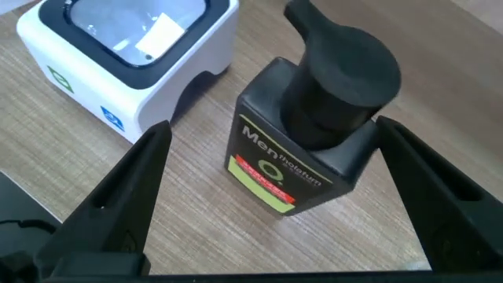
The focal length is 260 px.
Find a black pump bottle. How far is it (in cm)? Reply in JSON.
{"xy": [302, 145], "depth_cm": 11.3}
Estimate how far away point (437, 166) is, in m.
0.09
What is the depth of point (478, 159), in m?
0.26
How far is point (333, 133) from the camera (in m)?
0.10
